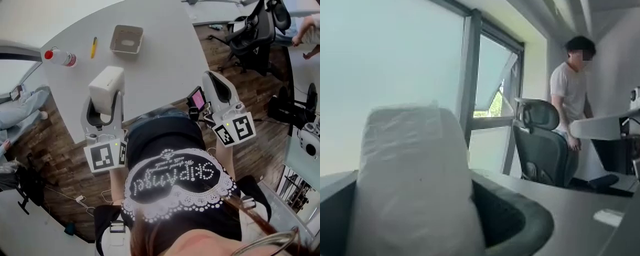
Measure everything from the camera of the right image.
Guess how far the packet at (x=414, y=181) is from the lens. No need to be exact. 9 centimeters
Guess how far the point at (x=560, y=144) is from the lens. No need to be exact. 84 centimeters
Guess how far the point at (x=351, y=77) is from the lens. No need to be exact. 61 centimeters
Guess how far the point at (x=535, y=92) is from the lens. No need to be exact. 190 centimeters
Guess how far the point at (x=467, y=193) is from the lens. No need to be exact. 9 centimeters
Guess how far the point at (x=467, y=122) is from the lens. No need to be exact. 126 centimeters
